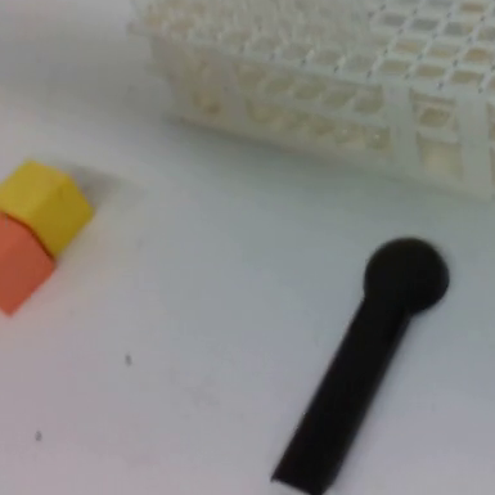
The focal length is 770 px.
Input: Width across the yellow block, please.
Output: approximately 0.046 m
